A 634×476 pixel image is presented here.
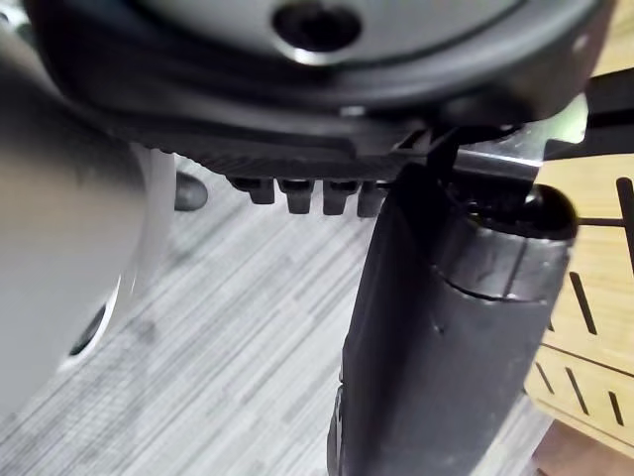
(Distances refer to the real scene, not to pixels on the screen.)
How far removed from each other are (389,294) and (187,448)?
2.818 ft

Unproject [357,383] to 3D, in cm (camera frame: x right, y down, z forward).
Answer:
(0.7, 3.2, 7.2)

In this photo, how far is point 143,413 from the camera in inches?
25.17

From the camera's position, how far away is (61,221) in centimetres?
12.3

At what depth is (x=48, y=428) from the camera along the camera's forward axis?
57.0 centimetres

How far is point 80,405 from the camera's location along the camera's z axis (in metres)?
0.58

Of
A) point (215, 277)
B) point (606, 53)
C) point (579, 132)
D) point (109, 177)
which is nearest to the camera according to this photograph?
point (579, 132)

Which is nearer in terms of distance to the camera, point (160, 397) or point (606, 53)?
point (606, 53)

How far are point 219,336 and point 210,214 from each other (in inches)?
10.84

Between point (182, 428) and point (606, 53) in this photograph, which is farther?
point (182, 428)

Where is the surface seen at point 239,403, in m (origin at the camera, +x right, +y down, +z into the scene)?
(-0.223, 0.367, 0.726)

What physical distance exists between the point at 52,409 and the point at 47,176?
713 mm

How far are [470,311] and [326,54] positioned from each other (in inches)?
1.79

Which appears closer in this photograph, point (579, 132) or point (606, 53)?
point (579, 132)

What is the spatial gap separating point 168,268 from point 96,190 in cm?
50.9

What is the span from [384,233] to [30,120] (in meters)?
0.12

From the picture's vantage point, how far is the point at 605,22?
0.04 metres

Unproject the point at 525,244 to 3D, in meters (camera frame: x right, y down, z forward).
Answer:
(0.030, -0.001, 0.045)

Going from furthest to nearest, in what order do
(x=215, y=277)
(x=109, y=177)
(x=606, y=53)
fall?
1. (x=215, y=277)
2. (x=606, y=53)
3. (x=109, y=177)

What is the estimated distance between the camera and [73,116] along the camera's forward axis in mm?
113

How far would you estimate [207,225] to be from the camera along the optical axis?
606 millimetres

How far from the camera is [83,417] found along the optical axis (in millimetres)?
592

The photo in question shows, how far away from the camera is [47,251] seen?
0.12 m
